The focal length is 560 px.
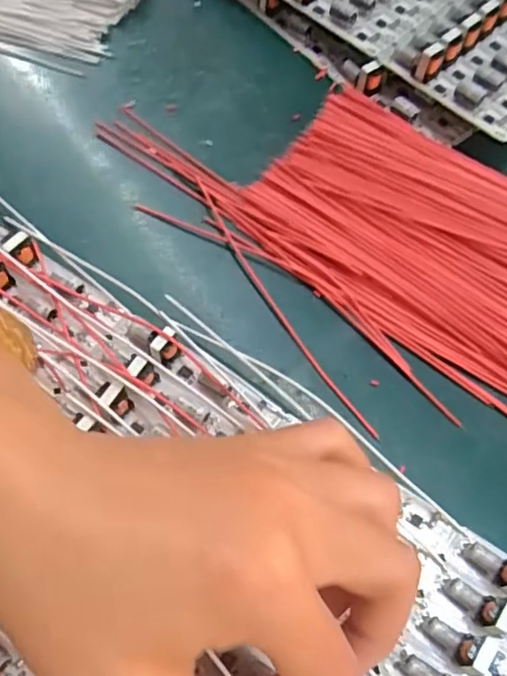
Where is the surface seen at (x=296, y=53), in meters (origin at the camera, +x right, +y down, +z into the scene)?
(0.021, -0.136, 0.313)

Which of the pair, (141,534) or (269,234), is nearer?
(141,534)

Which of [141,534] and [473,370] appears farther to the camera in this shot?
[473,370]

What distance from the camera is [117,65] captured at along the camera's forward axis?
1.017 feet

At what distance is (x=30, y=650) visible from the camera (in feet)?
0.37

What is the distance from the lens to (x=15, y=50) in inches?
12.59

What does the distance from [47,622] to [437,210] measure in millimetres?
218

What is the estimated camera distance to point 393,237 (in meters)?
0.25

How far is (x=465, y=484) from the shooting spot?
0.668ft

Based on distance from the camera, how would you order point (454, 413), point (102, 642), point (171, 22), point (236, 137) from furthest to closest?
point (171, 22)
point (236, 137)
point (454, 413)
point (102, 642)

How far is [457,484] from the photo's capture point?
20.4 cm

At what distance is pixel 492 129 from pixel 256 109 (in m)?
0.11

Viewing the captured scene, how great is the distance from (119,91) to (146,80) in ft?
0.05

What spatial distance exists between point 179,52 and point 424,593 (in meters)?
0.28

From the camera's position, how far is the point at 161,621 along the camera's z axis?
109 millimetres

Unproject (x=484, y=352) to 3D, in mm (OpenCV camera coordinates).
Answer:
(92, 8, 227)

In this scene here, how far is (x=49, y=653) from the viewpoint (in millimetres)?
112

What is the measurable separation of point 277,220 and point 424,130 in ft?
0.29

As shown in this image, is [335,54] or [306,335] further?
[335,54]

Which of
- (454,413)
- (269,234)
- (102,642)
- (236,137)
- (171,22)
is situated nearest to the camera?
(102,642)

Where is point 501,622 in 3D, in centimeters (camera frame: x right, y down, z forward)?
(7.9, 9.0, 16.4)

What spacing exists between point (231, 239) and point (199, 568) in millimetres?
169

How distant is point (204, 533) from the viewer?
0.385 ft
